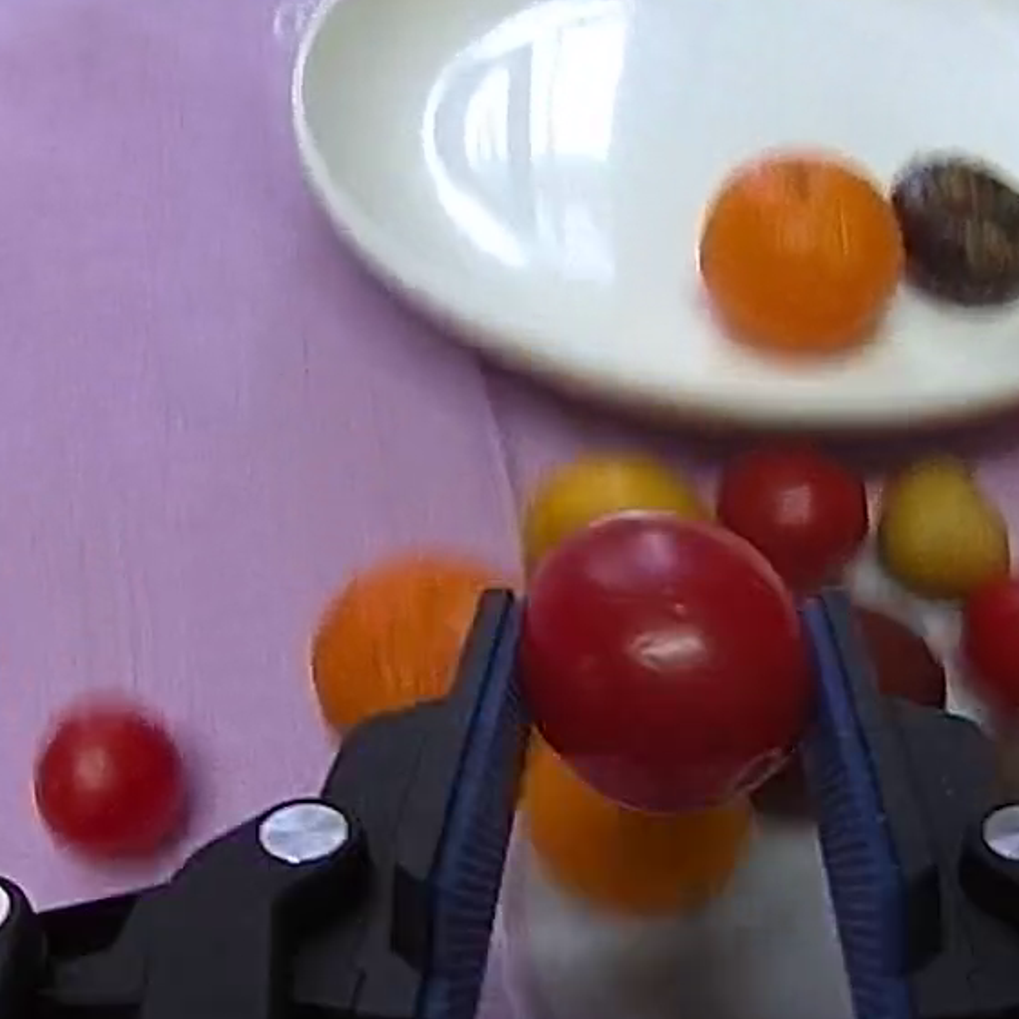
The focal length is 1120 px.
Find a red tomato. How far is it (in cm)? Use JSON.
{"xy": [659, 662], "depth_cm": 10.0}
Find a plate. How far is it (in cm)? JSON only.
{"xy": [499, 28], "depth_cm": 33.8}
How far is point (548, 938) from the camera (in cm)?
17.4
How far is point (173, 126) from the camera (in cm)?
31.7
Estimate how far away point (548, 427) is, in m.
0.246
